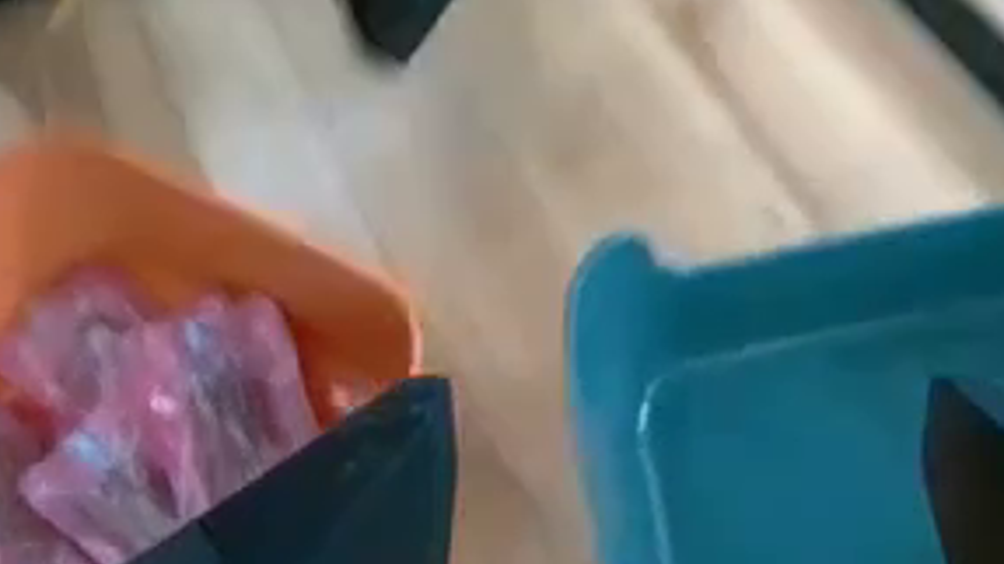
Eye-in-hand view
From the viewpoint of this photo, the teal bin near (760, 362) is 41.6 cm away.
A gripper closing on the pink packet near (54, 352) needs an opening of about 5.4 cm.
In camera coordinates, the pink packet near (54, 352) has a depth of 42.9 cm.
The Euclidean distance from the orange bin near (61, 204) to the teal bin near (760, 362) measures 27.1 cm.
